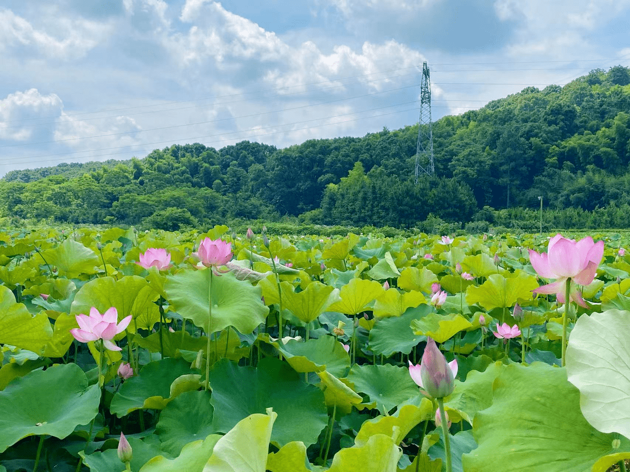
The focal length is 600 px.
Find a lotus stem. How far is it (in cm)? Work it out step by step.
Pixel: (566, 319)
Edges: (562, 366), (569, 277)
Size in the image = √((569 − 562)² + (366 − 277)²) = 89 px
Actual size ≈ 22.0 cm
Distance from the camera = focal length × actual size ÷ size in the image = 600 × 22.0 ÷ 89 = 148.3 cm
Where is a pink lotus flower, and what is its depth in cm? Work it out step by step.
Pixel: (567, 265)
Edges: (533, 291), (603, 245)
Size in the image = √((603 − 533)² + (291 − 245)²) = 84 px
Actual size ≈ 21.5 cm
Distance from the camera = focal length × actual size ÷ size in the image = 600 × 21.5 ÷ 84 = 153.6 cm
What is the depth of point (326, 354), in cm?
204.6
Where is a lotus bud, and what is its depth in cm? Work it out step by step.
Pixel: (436, 372)
Edges: (428, 338), (442, 398)
Size in the image = √((442 − 428)² + (398 − 338)²) = 62 px
Actual size ≈ 13.4 cm
Distance from the camera = focal length × actual size ÷ size in the image = 600 × 13.4 ÷ 62 = 129.7 cm
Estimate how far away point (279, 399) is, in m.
1.776
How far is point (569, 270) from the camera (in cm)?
154.3
